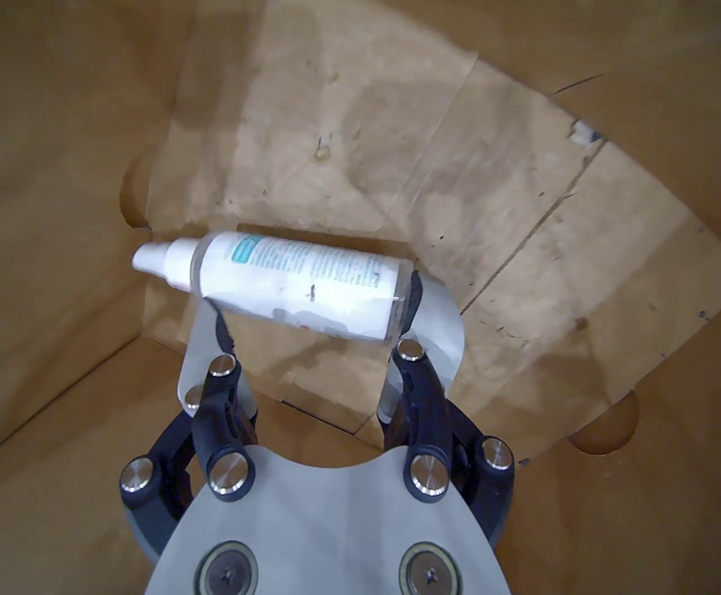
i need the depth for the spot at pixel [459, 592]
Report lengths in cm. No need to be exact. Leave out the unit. 7
